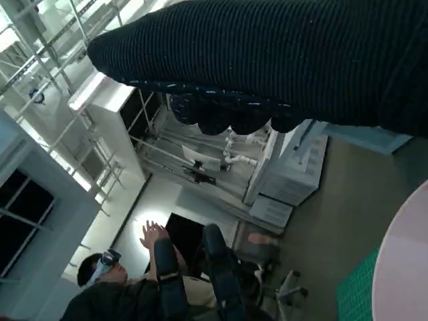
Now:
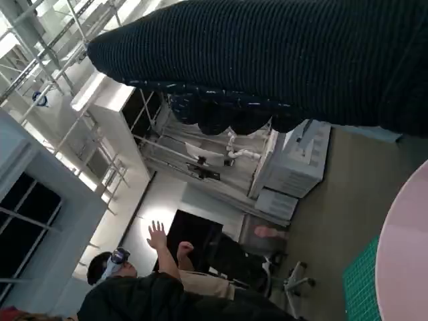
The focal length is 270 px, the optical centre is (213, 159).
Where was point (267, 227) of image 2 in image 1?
[260, 234]
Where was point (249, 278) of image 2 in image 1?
[240, 285]
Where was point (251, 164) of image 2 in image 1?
[247, 170]
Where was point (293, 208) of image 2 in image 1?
[287, 216]
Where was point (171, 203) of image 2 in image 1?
[165, 206]
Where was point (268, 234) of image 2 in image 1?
[262, 241]
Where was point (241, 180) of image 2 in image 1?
[237, 186]
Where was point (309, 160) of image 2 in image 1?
[306, 168]
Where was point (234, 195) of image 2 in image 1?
[229, 201]
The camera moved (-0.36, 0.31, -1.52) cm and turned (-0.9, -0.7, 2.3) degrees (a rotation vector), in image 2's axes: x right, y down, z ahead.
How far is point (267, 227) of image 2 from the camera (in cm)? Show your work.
Match in image 1: (260, 234)
Lens distortion: small
With the camera's turn undone = (260, 234) rotated by (0.9, 0.7, -2.3) degrees = (266, 228)
Disparity in x = 266 - 267 = -1 px, too small to triangulate
Depth by eye ≈ 433.3 cm
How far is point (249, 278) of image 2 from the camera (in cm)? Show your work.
Match in image 1: (240, 285)
Lens distortion: small
With the camera's turn undone = (240, 285) rotated by (0.9, 0.7, -2.3) degrees = (248, 279)
Disparity in x = 248 - 249 = -1 px, too small to triangulate
Depth by eye ≈ 268.1 cm
